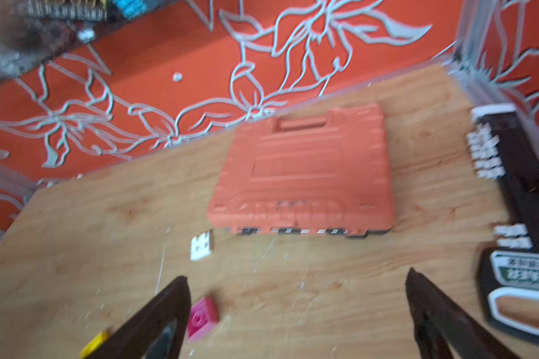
> In which direction and by how much should the end effector translate sideways to align with the magenta brick near (x=201, y=318)? (Unit: inches) No need to be exact. Tell me briefly.
5 inches left, roughly.
> What is the vertical displacement of the magenta brick near (x=201, y=318) from the gripper axis in the end effector's frame? (Unit: inches) No need to be exact. Tell me briefly.
Offset is 9 inches down.
> How far should I advance the hand so its fingertips are level with the magenta brick near (x=201, y=318)? (Unit: inches) No need to be exact. Tell me briefly.
4 inches forward.
